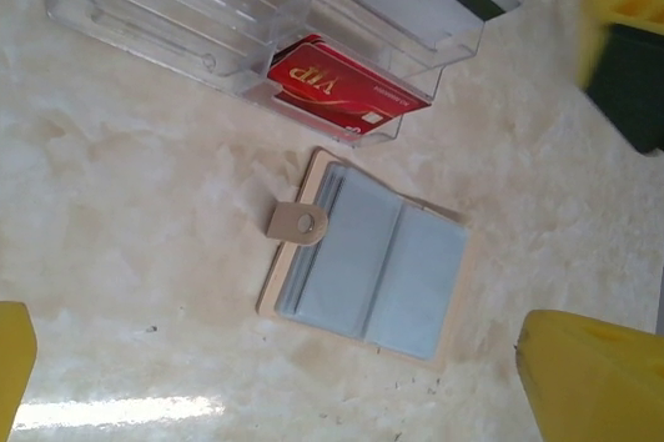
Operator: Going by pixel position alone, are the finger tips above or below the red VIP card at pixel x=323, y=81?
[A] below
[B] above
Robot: A
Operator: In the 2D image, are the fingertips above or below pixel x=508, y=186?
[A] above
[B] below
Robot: B
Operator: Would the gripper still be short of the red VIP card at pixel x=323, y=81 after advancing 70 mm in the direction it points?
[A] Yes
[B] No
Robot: A
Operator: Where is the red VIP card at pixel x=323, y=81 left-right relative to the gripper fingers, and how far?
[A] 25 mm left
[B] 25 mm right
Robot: B
